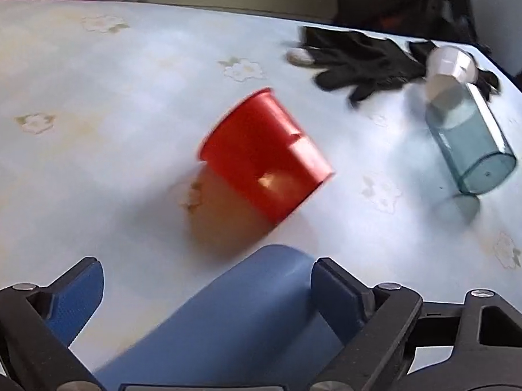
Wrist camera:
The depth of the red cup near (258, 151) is 246 mm.
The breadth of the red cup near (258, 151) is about 66 mm.
